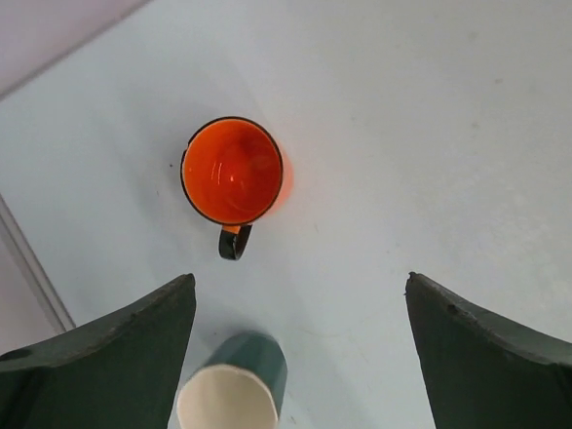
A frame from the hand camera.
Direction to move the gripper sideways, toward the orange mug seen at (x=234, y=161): left.
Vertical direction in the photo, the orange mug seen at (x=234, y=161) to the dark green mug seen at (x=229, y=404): down.
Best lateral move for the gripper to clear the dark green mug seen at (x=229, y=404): right.
